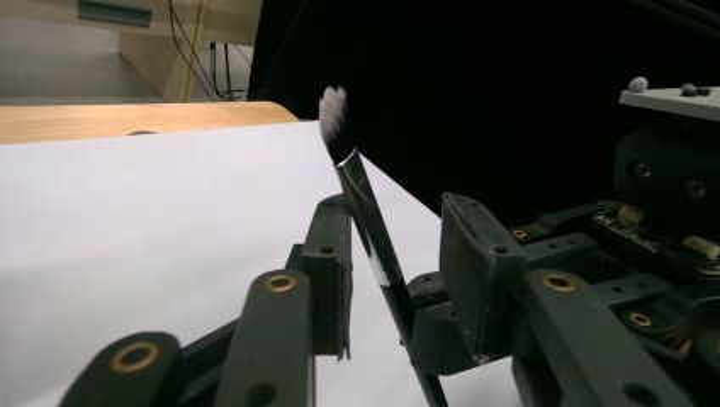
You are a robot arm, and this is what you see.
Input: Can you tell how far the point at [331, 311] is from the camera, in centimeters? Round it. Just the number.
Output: 8
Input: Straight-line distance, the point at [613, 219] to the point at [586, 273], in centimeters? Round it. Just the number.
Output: 3
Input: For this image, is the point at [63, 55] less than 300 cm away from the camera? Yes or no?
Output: Yes
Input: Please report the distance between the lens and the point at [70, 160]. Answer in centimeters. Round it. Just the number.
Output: 32
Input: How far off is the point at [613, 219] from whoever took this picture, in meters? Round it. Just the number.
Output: 0.16
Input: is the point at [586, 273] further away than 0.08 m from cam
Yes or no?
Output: Yes
